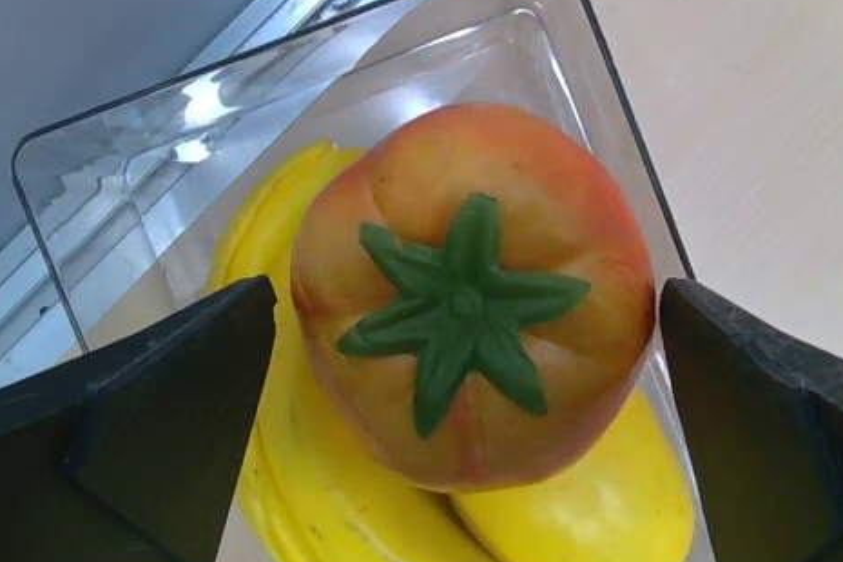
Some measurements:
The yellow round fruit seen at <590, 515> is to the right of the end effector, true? Yep
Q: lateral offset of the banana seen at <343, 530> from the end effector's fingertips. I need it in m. Left: 0.034 meters
